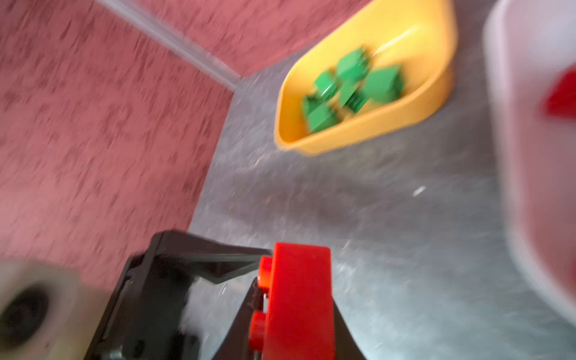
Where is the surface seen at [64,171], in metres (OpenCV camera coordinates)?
(-0.589, -0.008, 0.538)

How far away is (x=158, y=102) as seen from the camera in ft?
2.162

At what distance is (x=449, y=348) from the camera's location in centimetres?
17.4

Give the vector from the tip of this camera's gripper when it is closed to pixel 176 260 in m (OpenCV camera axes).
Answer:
(-0.075, 0.006, 0.048)

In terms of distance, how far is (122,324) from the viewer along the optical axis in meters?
0.115

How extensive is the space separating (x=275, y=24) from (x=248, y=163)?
12.69 inches

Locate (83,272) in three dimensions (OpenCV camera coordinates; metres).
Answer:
(-0.579, 0.265, 0.582)

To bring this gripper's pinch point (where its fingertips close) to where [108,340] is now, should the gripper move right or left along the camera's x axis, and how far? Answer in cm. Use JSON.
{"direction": "left", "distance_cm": 9.7}

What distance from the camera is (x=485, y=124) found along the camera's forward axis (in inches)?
7.84

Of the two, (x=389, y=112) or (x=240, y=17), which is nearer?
(x=389, y=112)

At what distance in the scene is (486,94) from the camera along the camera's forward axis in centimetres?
20.4

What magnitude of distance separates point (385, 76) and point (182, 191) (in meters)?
0.707

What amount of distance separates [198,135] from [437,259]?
2.470ft

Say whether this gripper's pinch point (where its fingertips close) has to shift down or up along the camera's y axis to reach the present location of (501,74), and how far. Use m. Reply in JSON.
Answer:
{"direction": "up", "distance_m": 0.119}

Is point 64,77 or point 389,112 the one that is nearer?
point 389,112

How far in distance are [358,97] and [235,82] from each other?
2.016ft

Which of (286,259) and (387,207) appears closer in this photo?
(286,259)

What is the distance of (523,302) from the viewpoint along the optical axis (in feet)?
0.503

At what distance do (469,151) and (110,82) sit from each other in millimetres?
816

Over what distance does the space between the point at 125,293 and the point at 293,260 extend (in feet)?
0.425

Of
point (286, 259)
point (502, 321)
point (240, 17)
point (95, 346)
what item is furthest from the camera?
point (240, 17)

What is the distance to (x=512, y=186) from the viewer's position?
0.421 ft

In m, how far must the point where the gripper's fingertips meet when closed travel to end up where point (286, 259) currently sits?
0.040

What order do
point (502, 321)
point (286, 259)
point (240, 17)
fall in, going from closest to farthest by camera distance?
point (286, 259), point (502, 321), point (240, 17)

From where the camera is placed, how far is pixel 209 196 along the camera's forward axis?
0.646m

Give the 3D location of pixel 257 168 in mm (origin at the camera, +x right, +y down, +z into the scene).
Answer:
(-64, -14, 487)

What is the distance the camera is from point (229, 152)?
24.99 inches
